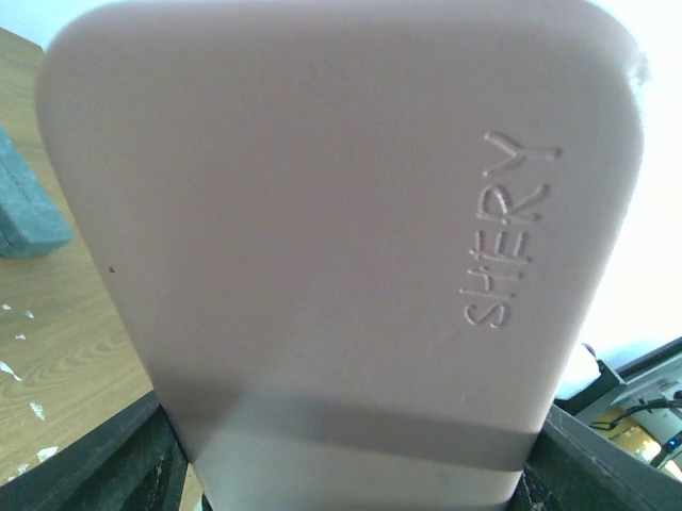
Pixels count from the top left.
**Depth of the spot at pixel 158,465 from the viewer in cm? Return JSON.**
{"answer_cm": 8.5}

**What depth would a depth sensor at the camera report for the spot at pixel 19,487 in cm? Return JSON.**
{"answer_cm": 5.7}

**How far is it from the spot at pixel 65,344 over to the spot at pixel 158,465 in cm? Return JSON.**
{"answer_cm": 40.5}

